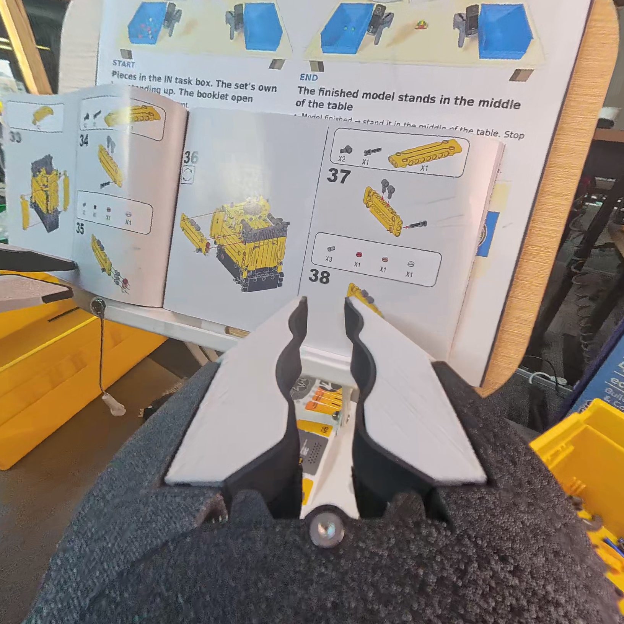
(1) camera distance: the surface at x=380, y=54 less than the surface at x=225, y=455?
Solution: No
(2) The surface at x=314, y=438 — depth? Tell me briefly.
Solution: Approximately 30.8 centimetres.
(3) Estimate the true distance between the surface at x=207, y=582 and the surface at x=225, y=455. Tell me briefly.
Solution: Somewhere around 2.4 centimetres.
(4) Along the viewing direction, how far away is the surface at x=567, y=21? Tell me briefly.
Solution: The surface at x=567, y=21 sits about 14.8 centimetres away.
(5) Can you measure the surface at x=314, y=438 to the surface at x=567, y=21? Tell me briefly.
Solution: Around 33.4 centimetres.
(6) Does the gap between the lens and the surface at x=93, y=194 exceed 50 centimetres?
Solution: No
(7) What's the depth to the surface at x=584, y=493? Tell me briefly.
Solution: Close to 25.6 centimetres.
